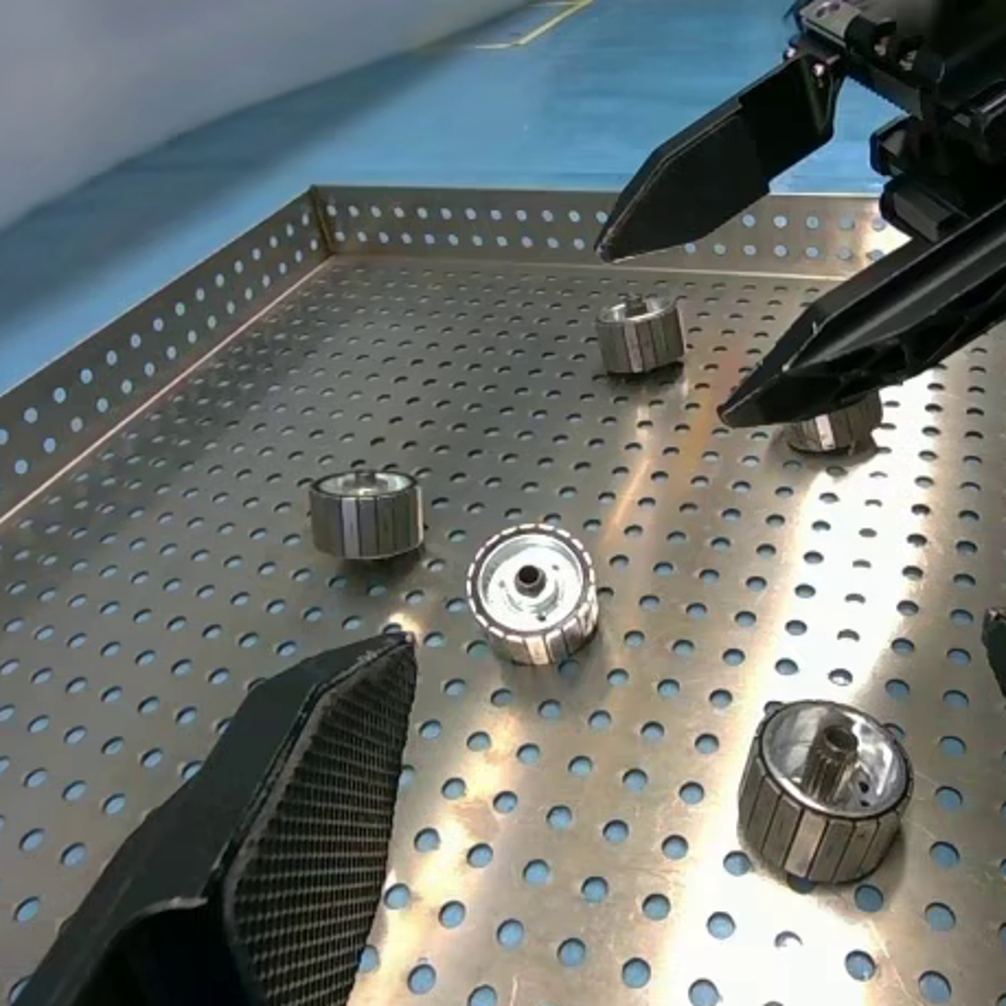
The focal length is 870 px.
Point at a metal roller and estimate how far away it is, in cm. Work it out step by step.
Pixel: (827, 776)
Opposite edges: (796, 874), (852, 708)
Apparent size = sqrt((852 - 796)^2 + (874 - 708)^2) = 175 px
True size ≈ 3.9 cm
Depth = focal length * true size / apparent size = 870 * 3.9 / 175 = 19.4 cm
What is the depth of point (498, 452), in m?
0.326
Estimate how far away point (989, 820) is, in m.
0.203
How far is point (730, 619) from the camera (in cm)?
25.6
